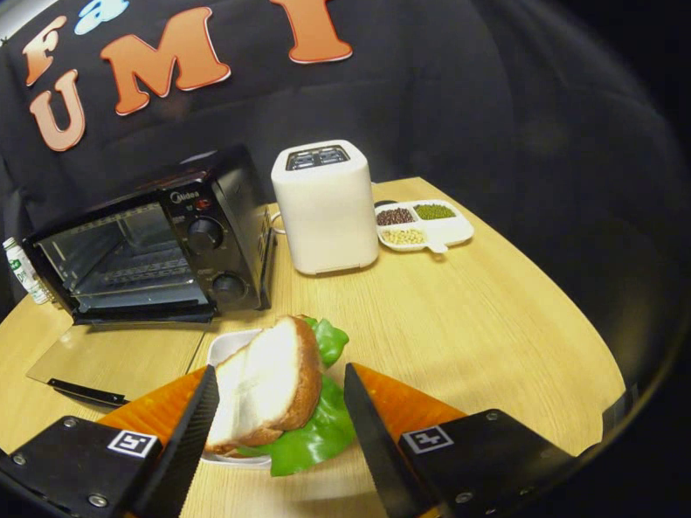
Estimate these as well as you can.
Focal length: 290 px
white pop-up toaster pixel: <327, 207>
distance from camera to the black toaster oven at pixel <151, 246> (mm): 446
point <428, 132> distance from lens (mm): 649
